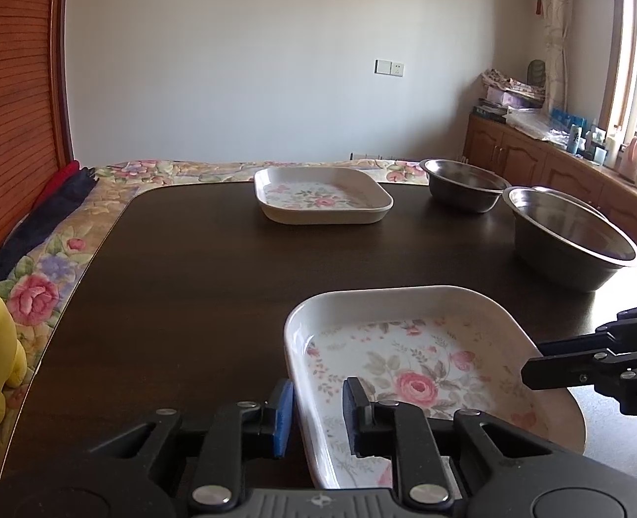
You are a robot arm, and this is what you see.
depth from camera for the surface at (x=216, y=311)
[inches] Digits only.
9.7
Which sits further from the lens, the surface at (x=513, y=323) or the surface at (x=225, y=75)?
surface at (x=225, y=75)
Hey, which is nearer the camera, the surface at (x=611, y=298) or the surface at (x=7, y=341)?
surface at (x=611, y=298)
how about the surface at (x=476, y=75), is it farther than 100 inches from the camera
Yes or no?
no
